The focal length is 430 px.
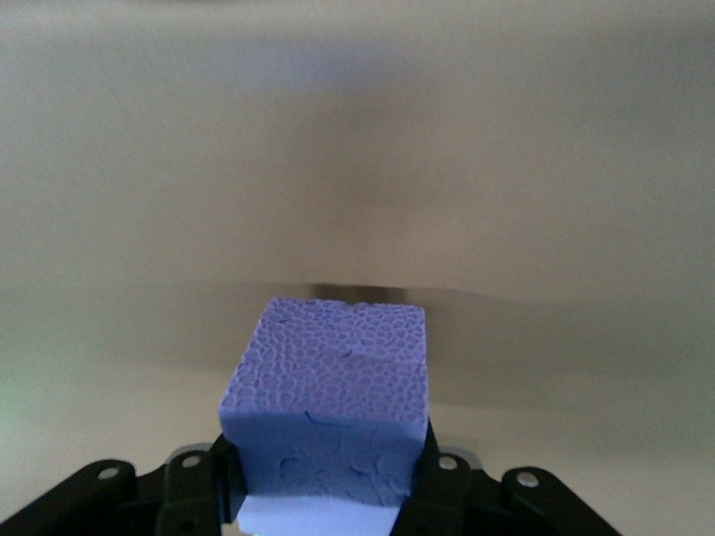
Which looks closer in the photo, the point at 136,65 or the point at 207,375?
the point at 136,65

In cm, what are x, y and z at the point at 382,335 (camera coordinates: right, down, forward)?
(0.7, 2.1, 14.6)

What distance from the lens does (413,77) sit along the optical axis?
130mm

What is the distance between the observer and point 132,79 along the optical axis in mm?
138

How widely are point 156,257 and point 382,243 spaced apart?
9.3cm

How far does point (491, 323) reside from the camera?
180 mm

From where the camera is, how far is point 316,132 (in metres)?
0.142

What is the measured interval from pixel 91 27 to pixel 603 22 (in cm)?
15.0

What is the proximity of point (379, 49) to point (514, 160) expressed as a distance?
55mm

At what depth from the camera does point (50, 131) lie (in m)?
0.150

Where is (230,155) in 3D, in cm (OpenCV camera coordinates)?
(-4.5, -4.0, 14.9)

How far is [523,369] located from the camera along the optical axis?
0.631ft

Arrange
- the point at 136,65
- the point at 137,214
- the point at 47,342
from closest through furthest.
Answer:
1. the point at 136,65
2. the point at 137,214
3. the point at 47,342

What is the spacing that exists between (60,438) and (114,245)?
0.516 ft

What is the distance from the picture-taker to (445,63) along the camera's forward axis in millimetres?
128

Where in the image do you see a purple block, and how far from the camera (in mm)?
[332,394], 121 mm

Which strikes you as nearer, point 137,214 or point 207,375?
point 137,214

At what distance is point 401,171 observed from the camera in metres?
0.147
